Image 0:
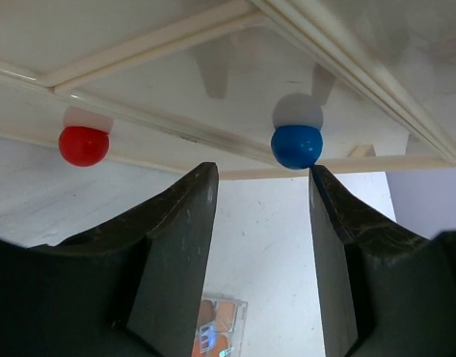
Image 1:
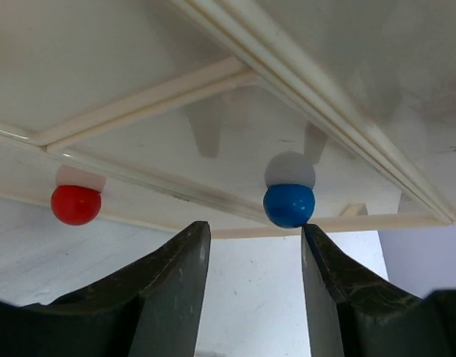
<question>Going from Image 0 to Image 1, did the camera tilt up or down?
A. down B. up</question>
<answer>B</answer>
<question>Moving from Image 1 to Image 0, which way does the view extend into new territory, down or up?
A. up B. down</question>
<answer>B</answer>
